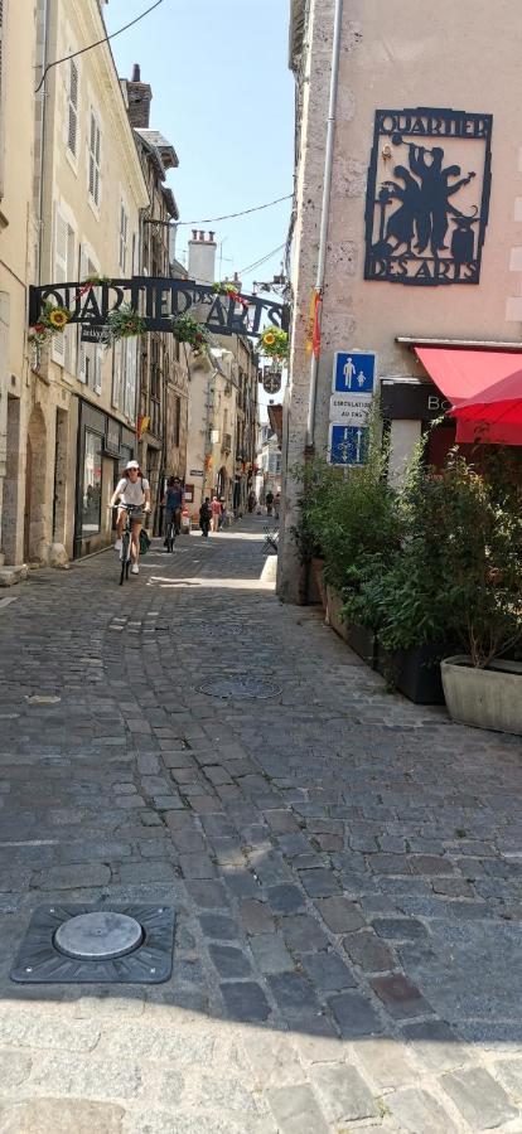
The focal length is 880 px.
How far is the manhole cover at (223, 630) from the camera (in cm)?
836.7
